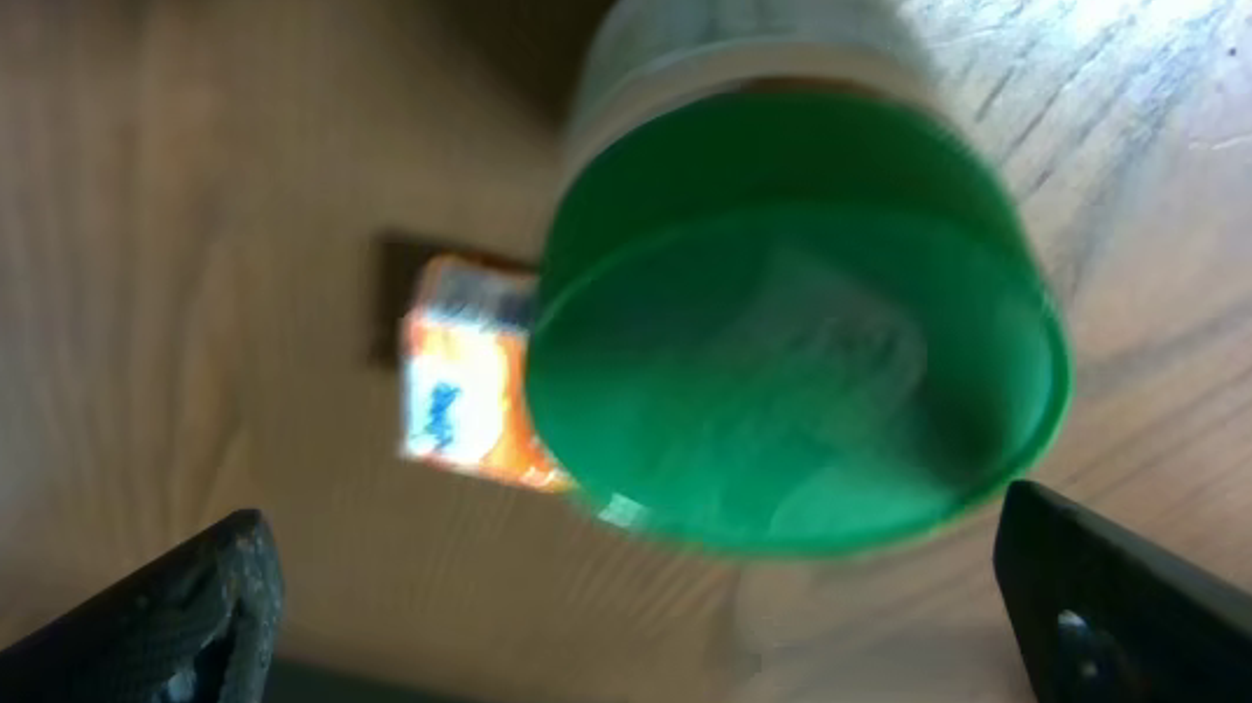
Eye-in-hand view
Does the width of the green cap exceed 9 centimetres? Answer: No.
